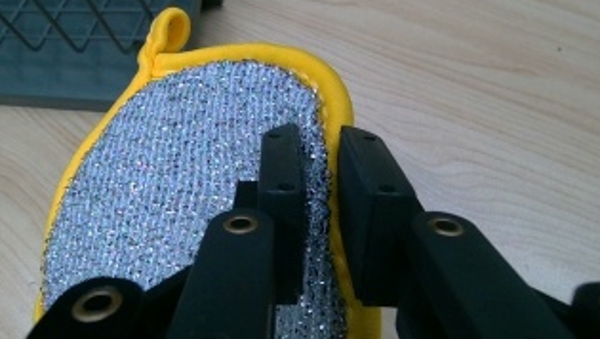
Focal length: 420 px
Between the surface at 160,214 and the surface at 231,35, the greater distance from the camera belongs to the surface at 231,35.
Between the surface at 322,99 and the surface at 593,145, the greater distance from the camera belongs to the surface at 593,145.
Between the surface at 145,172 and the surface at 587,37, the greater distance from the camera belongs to the surface at 587,37.
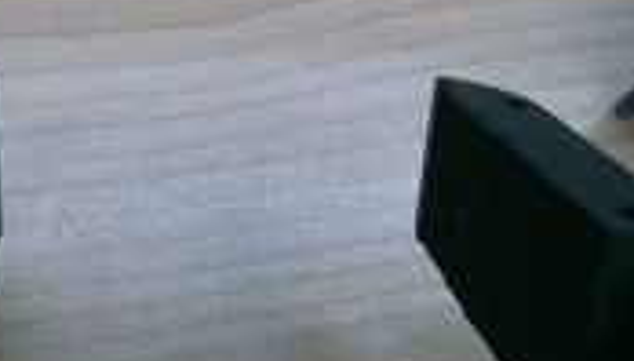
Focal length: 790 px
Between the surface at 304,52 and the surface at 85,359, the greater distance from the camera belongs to the surface at 304,52.
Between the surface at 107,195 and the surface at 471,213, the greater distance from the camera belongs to the surface at 107,195.
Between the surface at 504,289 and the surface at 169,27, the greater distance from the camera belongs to the surface at 169,27.
